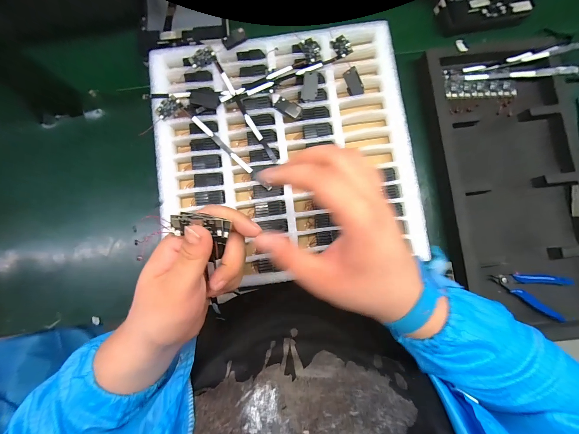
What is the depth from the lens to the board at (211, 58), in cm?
33.2
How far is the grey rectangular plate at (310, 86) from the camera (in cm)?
33.4
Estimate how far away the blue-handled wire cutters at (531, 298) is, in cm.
37.5
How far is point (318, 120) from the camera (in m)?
0.31
